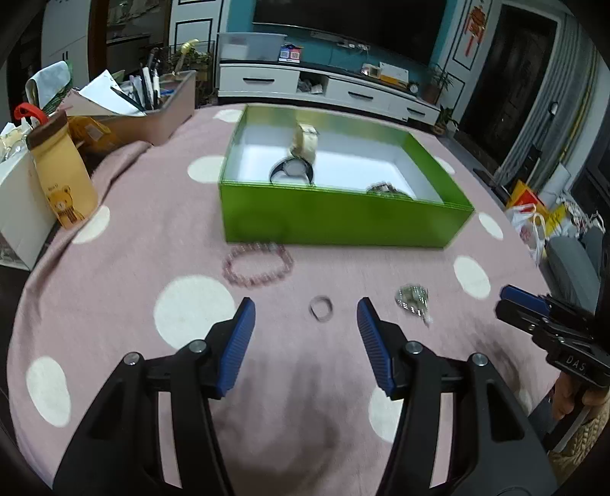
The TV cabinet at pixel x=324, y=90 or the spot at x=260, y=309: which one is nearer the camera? spot at x=260, y=309
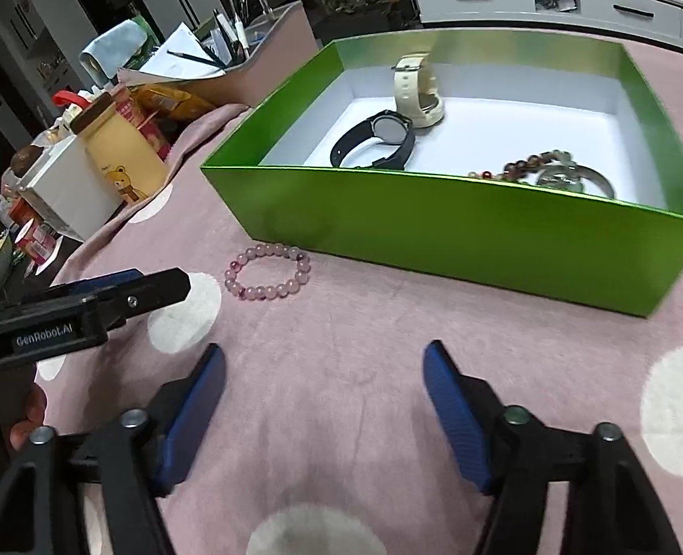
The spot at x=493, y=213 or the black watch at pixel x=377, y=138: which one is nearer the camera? spot at x=493, y=213
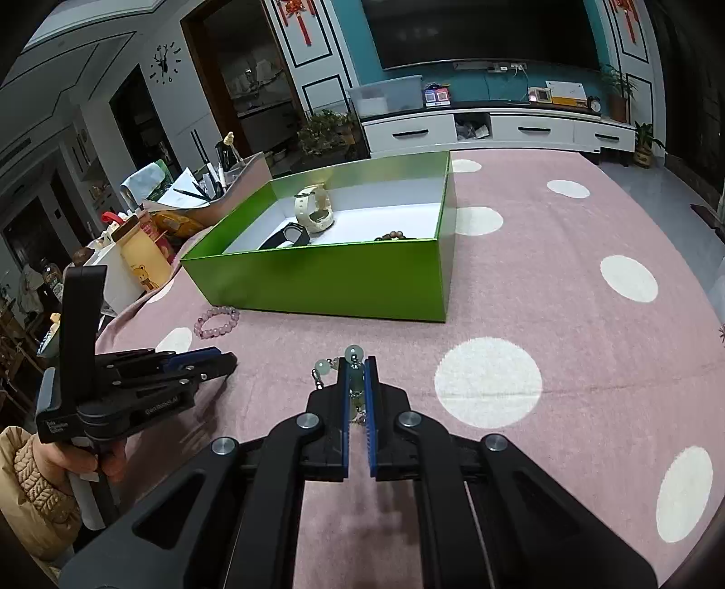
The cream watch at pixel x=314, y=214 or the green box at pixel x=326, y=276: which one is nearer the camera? green box
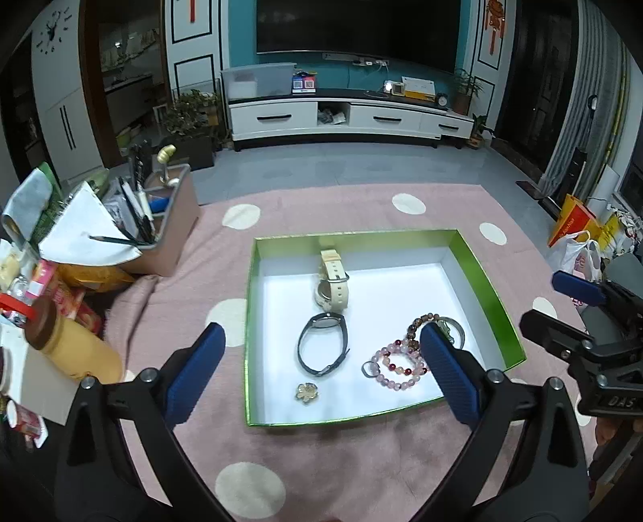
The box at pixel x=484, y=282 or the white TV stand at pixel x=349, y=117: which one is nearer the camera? box
